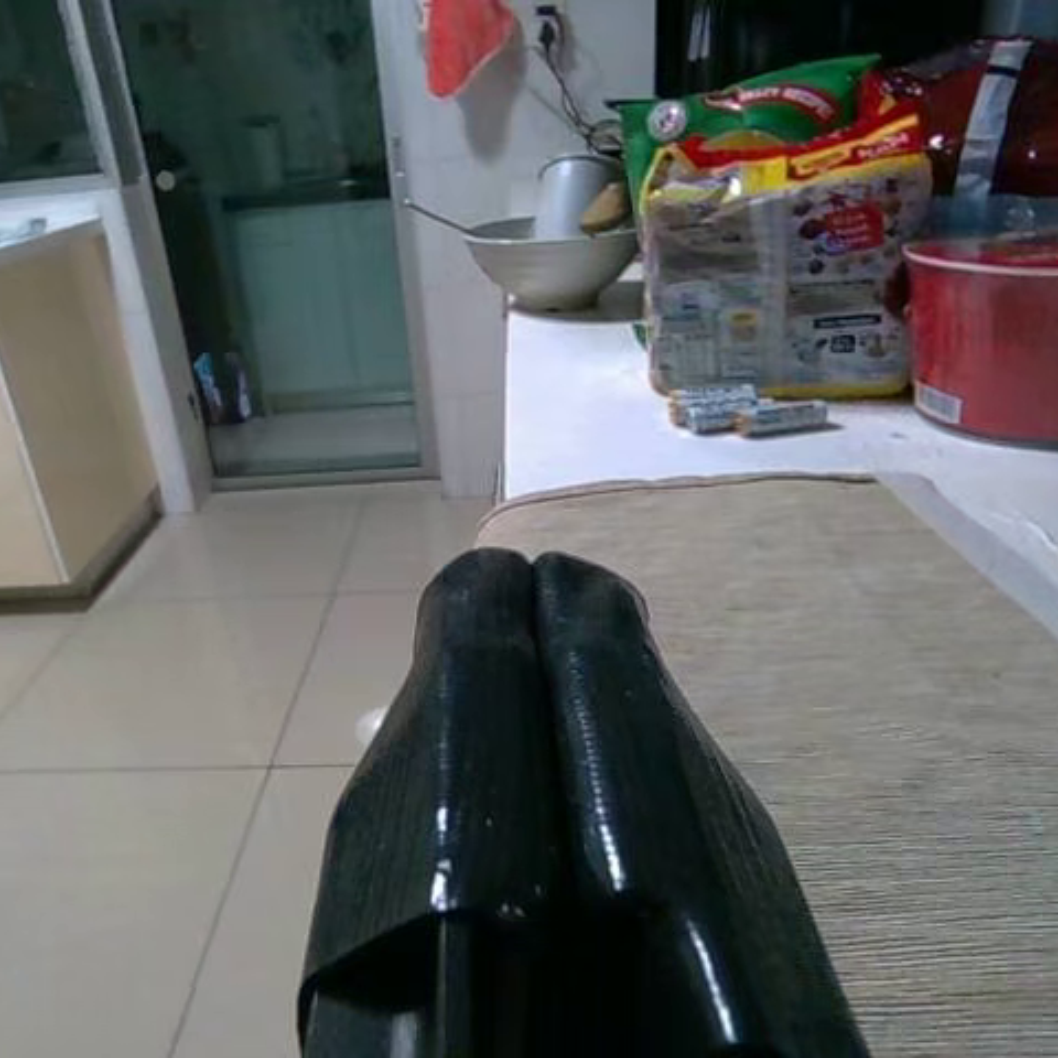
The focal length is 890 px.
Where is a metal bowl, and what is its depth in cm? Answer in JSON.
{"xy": [547, 274], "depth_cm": 72.4}
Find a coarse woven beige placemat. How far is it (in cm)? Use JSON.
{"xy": [944, 765], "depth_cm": 23.4}
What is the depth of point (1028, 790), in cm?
22.4
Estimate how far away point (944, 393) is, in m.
0.444
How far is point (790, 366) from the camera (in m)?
0.505
